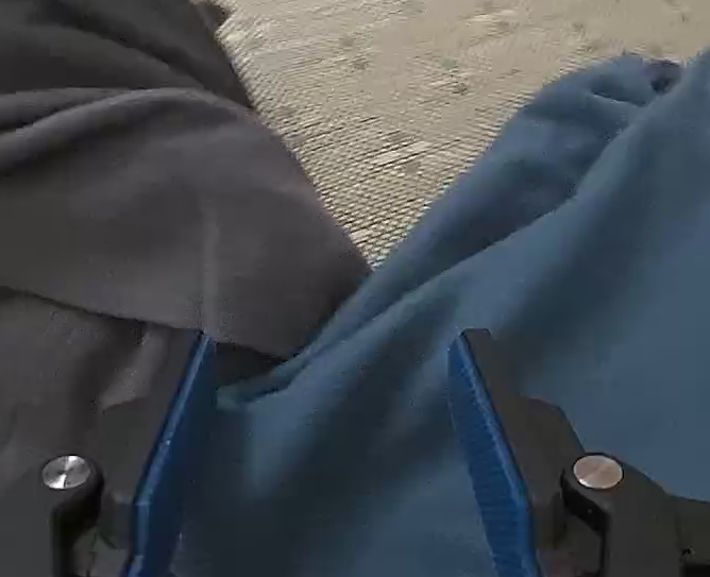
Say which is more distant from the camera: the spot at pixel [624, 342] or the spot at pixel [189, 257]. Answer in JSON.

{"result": "spot at pixel [624, 342]"}

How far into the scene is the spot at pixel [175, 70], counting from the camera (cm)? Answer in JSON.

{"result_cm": 15}

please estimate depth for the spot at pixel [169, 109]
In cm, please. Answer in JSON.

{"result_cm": 14}

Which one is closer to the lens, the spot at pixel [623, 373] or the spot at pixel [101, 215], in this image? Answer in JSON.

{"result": "spot at pixel [101, 215]"}

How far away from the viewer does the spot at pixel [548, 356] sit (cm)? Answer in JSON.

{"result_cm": 16}

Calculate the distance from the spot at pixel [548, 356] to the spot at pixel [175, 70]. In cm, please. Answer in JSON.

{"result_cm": 12}

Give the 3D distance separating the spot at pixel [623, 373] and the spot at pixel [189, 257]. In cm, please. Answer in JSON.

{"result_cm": 11}

